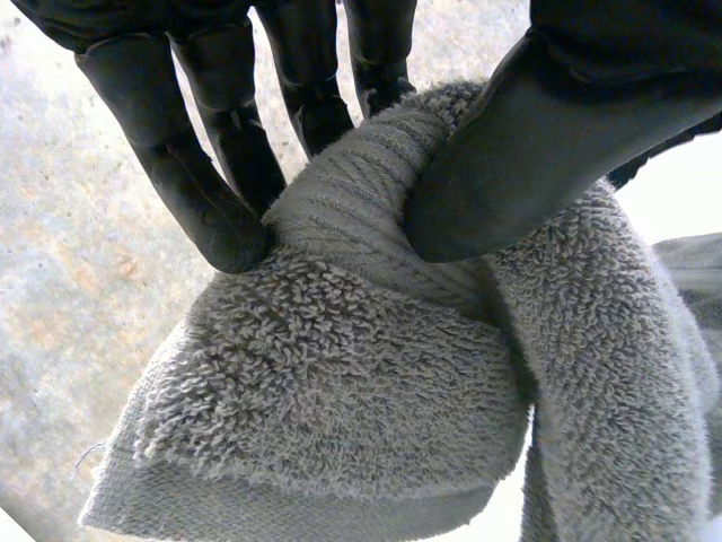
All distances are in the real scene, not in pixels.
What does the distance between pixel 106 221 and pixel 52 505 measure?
0.410m

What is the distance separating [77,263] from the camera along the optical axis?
2.146ft

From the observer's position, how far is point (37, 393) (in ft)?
2.047

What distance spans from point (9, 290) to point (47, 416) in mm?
187

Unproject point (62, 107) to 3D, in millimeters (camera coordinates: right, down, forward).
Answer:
(-454, -253, 665)

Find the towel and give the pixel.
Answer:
(339,417)

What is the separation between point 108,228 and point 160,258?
0.086 meters

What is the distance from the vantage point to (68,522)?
620 millimetres

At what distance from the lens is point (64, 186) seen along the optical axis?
25.87 inches

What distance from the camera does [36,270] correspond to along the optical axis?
0.638 metres

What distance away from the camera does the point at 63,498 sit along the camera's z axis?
0.621 metres

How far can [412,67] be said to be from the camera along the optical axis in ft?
2.823

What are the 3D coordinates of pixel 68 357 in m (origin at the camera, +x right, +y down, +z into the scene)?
(-0.428, 0.120, 0.640)

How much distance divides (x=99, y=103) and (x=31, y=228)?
21.6 cm

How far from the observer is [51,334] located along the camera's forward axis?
2.087ft
